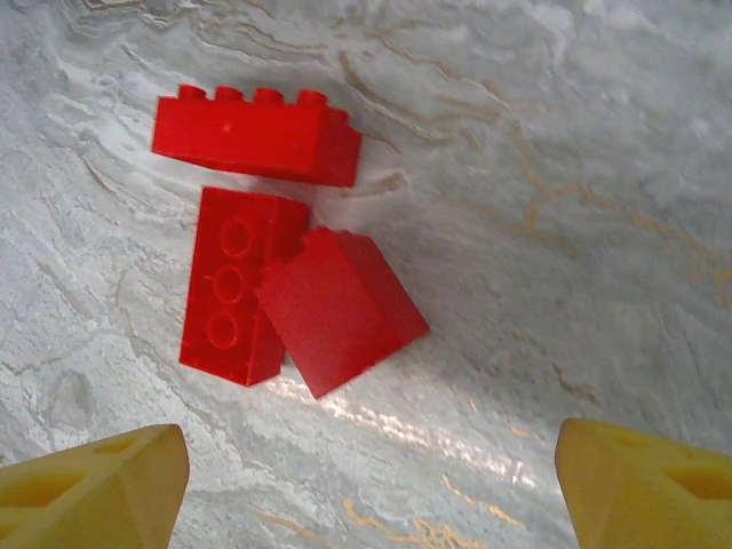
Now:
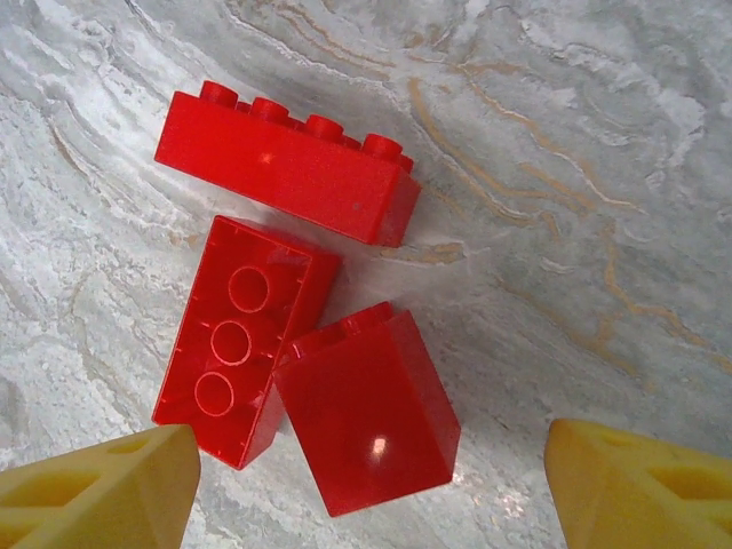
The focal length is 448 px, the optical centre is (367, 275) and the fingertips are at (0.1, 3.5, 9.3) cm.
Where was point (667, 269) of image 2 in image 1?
[570, 150]
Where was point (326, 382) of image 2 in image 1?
[294, 288]
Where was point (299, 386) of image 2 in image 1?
[275, 296]
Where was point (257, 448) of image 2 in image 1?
[263, 372]
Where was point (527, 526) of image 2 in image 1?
[502, 403]
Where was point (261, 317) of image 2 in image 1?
[249, 261]
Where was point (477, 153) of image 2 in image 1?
[401, 97]
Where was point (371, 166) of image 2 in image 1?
[302, 114]
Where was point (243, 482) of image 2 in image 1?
[264, 417]
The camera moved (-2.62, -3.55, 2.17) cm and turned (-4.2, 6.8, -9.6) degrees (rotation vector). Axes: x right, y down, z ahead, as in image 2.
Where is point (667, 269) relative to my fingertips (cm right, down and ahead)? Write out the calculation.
Match in image 1: (570, 150)
Lens distortion: small
Without the rotation = (570, 150) rotated by (4.2, -6.8, 9.6) degrees = (532, 151)
Parallax in x = 532 - 667 = -135 px
Pixels from centre = 532 - 367 = 165 px
Depth = (focal length × move right - pixels from centre × move ahead) / parallax = (448 × (-2.62) - 165 × 2.17) / (-135) = (-1173.76 - 358.05) / (-135) = -1531.81 / (-135) = 11.3 cm
Right of the camera = (x - centre x) × depth / focal length = (667 - 367) × 11.3 / 448 = 7.6 cm
Down from the camera = (y - centre y) × depth / focal length = (269 - 275) × 11.3 / 448 = -0.2 cm
From the fingertips = (right, down, depth) - fingertips = (7.6, -0.2, 11.3) - (0.1, 3.5, 9.3) = (7.5, -3.7, 2.0) cm
Would the fingertips close on that exact spot? no
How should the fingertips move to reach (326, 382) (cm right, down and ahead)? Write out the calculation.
Match in image 1: (294, 288)
Lens distortion: small
Without the rotation = (294, 288) rotated by (4.2, -6.8, 9.6) degrees = (240, 238)
Parallax in y = 238 - 382 = -144 px
Pixels from centre = 238 - 275 = -37 px
Depth = (focal length × move down - pixels from centre × move ahead) / parallax = (448 × (-3.55) - (-37) × 2.17) / (-144) = (-1590.4 - (-80.29)) / (-144) = -1510.11 / (-144) = 10.5 cm
Right of the camera = (x - centre x) × depth / focal length = (326 - 367) × 10.5 / 448 = -1.0 cm
Down from the camera = (y - centre y) × depth / focal length = (382 - 275) × 10.5 / 448 = 2.5 cm
From the fingertips = (right, down, depth) - fingertips = (-1.0, 2.5, 10.5) - (0.1, 3.5, 9.3) = (-1.1, -1.0, 1.2) cm
Would the fingertips close on that exact spot? maybe
